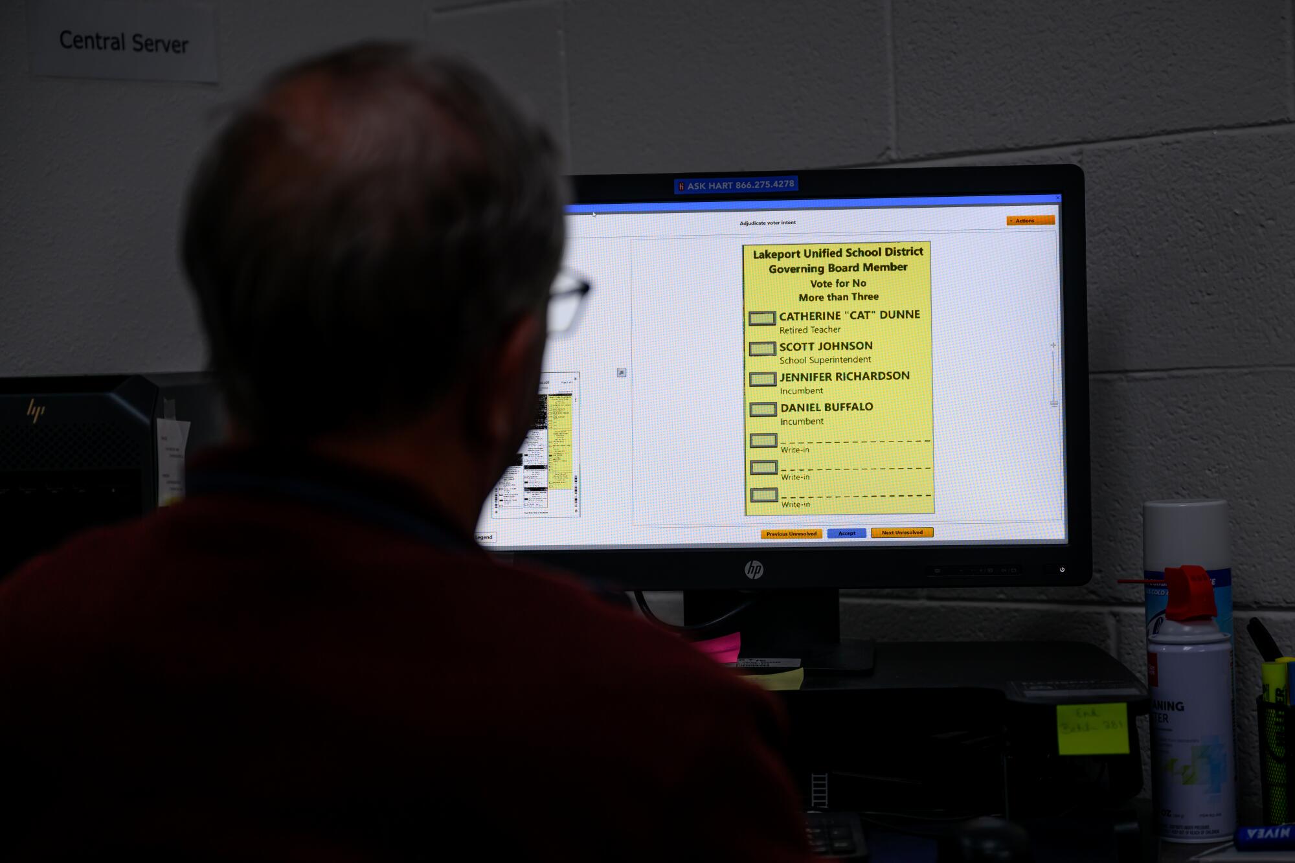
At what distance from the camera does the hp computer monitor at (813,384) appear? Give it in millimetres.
approximately 1398 millimetres
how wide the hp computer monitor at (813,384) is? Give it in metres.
approximately 0.455 metres
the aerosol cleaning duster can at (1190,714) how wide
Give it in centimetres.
approximately 5.8 centimetres
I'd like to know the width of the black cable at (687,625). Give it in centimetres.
approximately 0.7 centimetres
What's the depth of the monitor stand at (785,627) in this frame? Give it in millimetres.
approximately 1445 millimetres
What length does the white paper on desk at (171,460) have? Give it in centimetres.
approximately 6.7 centimetres
